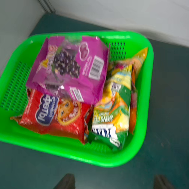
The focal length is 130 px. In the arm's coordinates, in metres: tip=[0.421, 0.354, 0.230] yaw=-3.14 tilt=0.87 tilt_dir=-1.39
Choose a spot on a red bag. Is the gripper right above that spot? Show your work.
Red bag: at (53, 119)
Going straight down, the gripper lands at: (129, 172)
Offset right in the picture ≈ -0.176 m
Offset up in the picture ≈ 0.112 m
Picture right, in the arm's axes = (cos(yaw), sin(yaw)) = (cos(-3.14), sin(-3.14)) = (-1.000, -0.002)
Picture up, in the arm's axes = (-sin(yaw), cos(yaw)) = (0.002, -1.000)
Move = offset right × picture right + offset up × picture up = -0.176 × (-1.000, -0.002) + 0.112 × (0.002, -1.000) = (0.176, -0.112) m
New position = tip + move = (0.421, 0.354) + (0.176, -0.112) = (0.597, 0.242) m
Distance to move = √(0.176² + (-0.112)²) = 0.209 m
Lined up (within 0.02 m)? 0.209 ≥ 0.02, so no
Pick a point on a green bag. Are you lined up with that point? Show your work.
Green bag: at (112, 109)
Going straight down, the gripper lands at: (129, 172)
Offset right in the picture ≈ -0.020 m
Offset up in the picture ≈ 0.107 m
Picture right, in the arm's axes = (cos(yaw), sin(yaw)) = (cos(-3.14), sin(-3.14)) = (-1.000, -0.002)
Picture up, in the arm's axes = (-sin(yaw), cos(yaw)) = (0.002, -1.000)
Move = offset right × picture right + offset up × picture up = -0.020 × (-1.000, -0.002) + 0.107 × (0.002, -1.000) = (0.020, -0.107) m
New position = tip + move = (0.421, 0.354) + (0.020, -0.107) = (0.441, 0.247) m
Distance to move = √(0.020² + (-0.107)²) = 0.109 m
Lined up (within 0.02 m)? 0.109 ≥ 0.02, so no
